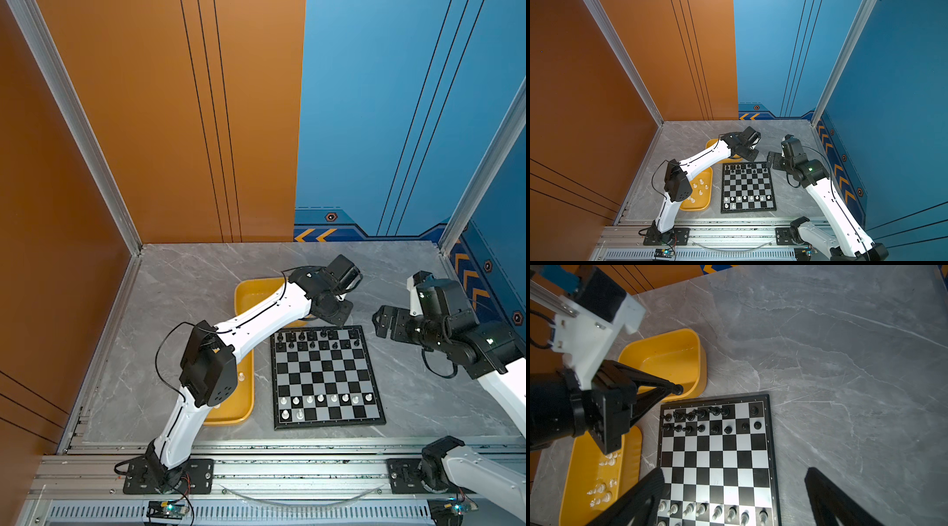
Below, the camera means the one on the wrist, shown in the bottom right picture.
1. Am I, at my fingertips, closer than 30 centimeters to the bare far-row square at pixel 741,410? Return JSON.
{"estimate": true}
